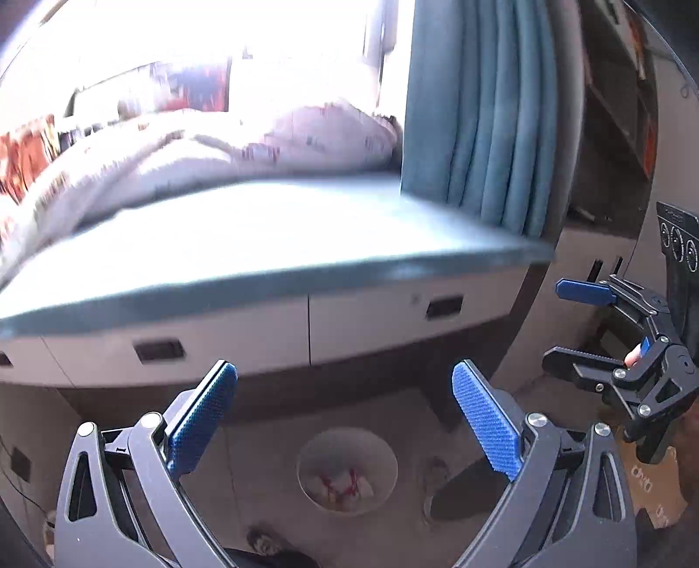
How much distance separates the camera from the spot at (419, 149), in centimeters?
I'd estimate 54.2 cm.
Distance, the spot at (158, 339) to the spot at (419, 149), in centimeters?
Estimated: 62.3 cm.
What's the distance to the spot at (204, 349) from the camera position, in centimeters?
Roughly 32.4 cm.
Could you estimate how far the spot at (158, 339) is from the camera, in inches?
I'd estimate 11.3 in.
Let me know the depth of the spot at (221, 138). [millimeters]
Somewhere near 602 mm.
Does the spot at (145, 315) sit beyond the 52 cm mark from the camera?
No.
